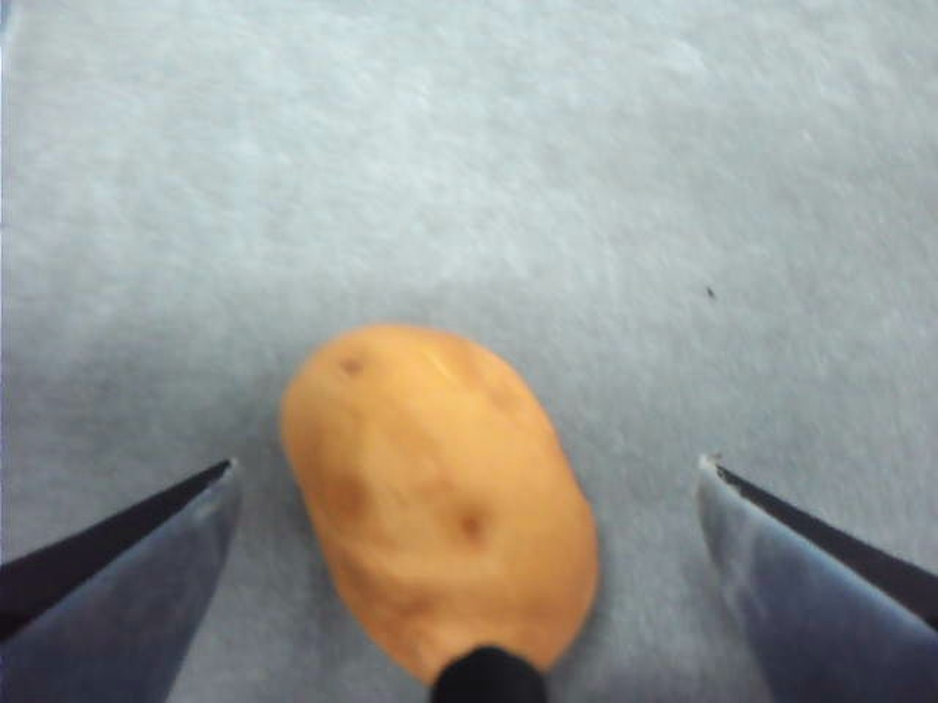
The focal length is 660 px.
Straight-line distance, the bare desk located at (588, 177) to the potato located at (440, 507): 15 cm.
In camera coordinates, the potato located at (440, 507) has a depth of 13 cm.
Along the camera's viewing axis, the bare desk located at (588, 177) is 24 cm out.
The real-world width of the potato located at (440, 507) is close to 6 cm.
